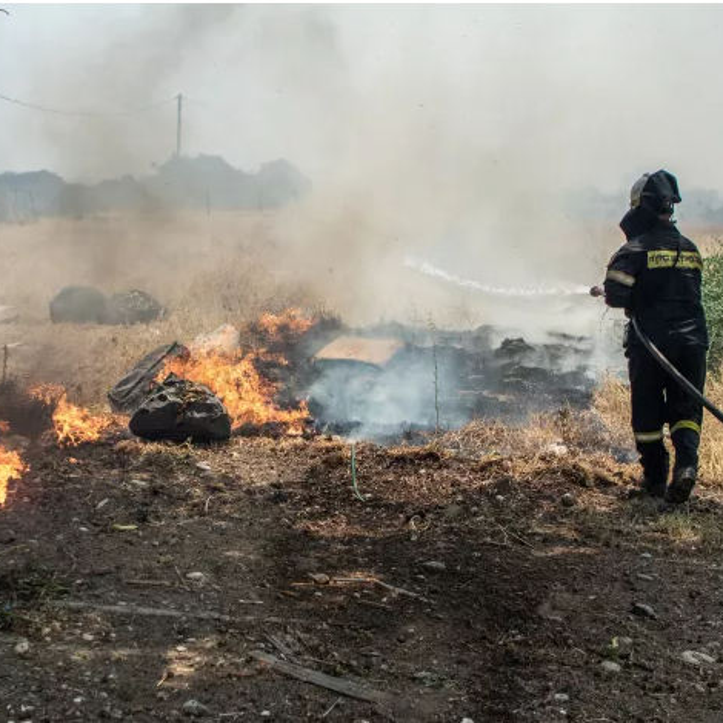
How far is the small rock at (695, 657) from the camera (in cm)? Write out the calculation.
Endpoints: (680, 655), (714, 661)
Real size ≈ 15.2 cm
Apparent size = sqrt((714 - 680)^2 + (661 - 655)^2) = 35 px
Focal length ≈ 720 px
Distance = focal length * real size / apparent size = 720 * 15.2 / 35 = 312.7 cm
